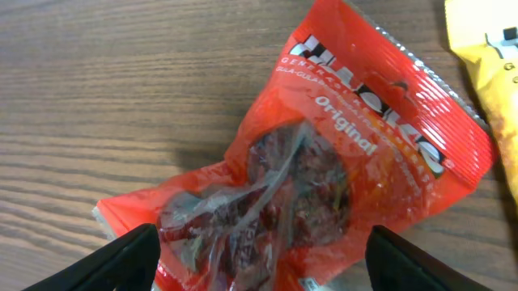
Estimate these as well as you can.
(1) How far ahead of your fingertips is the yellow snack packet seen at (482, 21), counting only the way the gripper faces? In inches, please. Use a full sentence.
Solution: Ignoring sideways offset, the yellow snack packet seen at (482, 21) is ahead of the fingertips along the gripper's pointing direction by 2.5 inches.
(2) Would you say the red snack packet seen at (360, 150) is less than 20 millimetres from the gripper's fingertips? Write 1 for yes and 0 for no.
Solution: 0
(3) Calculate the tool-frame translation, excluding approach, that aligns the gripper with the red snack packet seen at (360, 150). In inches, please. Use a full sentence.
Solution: Aligning the claw with the red snack packet seen at (360, 150) in the end effector's frame takes 1.5 inches to the right and 1.0 inches up.
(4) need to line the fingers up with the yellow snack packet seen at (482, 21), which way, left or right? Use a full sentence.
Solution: The yellow snack packet seen at (482, 21) is positioned to the gripper's right.
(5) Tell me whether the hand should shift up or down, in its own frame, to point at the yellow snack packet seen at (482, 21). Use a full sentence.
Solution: In gripper coordinates, the vertical direction toward the yellow snack packet seen at (482, 21) is up.
